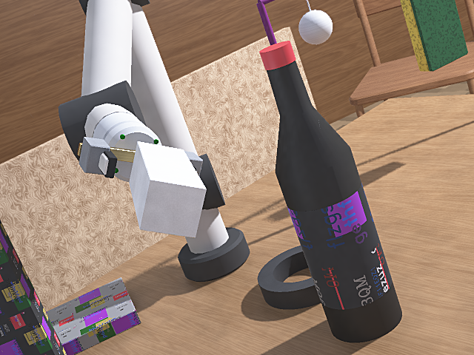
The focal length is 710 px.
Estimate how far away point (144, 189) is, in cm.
55.7
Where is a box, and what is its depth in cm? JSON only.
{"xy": [94, 317], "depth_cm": 92.9}
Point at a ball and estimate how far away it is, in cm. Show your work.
Pixel: (315, 27)
Endpoints: (298, 27), (332, 27)
Apparent size = 332 - 298 = 34 px
Actual size: about 4.5 cm
Distance = focal length * actual size / apparent size = 710 * 4.5 / 34 = 94.0 cm
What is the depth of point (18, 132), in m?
3.326
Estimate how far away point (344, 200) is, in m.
0.663
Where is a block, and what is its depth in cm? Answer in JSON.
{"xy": [166, 191], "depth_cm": 54.2}
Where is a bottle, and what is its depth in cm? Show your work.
Pixel: (329, 210)
Endpoints: (274, 45), (372, 339)
Apparent size = sqrt((372 - 274)^2 + (339 - 45)^2) = 310 px
Actual size: about 30.4 cm
Distance = focal length * actual size / apparent size = 710 * 30.4 / 310 = 69.6 cm
